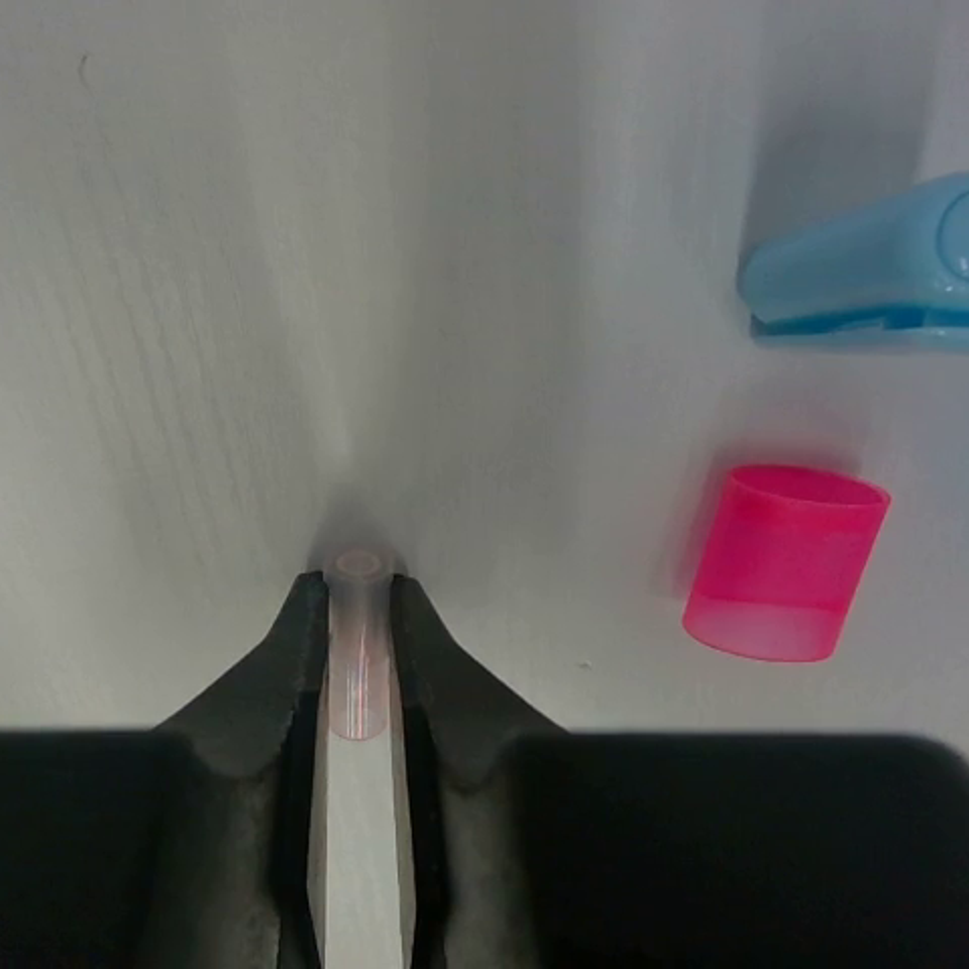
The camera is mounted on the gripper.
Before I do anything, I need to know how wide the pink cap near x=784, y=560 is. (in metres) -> 0.026
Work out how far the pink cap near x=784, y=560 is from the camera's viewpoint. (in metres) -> 0.130
